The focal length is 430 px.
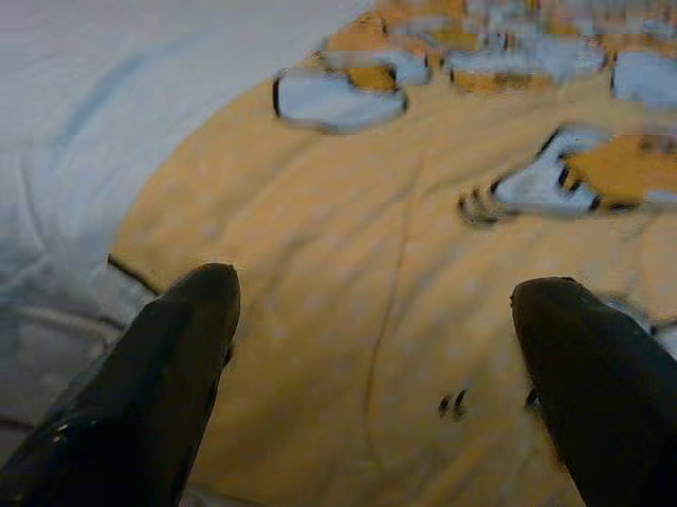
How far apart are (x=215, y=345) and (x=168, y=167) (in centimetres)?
28.1

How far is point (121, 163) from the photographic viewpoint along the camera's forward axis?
1.117 ft

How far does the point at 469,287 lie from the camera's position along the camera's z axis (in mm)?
280

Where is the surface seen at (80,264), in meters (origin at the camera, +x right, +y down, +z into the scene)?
(-0.187, 0.008, 0.307)

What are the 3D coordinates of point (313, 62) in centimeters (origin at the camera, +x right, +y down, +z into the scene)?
(-3.2, -22.1, 49.5)

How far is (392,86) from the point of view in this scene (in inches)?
18.11

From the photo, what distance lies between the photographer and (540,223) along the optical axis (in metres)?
0.307

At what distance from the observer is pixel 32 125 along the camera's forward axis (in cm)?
36.8

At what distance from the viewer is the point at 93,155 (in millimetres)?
345

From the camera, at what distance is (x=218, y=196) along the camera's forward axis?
314 mm

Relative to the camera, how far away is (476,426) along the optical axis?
28.5 centimetres

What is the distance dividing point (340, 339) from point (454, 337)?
0.240 feet

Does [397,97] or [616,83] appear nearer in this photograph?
[397,97]

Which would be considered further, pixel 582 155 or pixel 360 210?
pixel 582 155

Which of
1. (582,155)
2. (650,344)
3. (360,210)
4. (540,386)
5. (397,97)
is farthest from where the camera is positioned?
(397,97)

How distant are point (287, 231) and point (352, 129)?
134mm

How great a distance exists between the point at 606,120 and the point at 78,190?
0.490m

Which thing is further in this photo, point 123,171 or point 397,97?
point 397,97

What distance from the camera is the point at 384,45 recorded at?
0.580 m

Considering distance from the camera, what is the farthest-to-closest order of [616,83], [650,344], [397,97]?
[616,83], [397,97], [650,344]

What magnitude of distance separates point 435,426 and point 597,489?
233 millimetres

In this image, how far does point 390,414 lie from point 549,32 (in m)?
0.749

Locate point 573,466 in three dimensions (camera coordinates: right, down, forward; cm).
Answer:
(4.2, 3.8, 7.7)
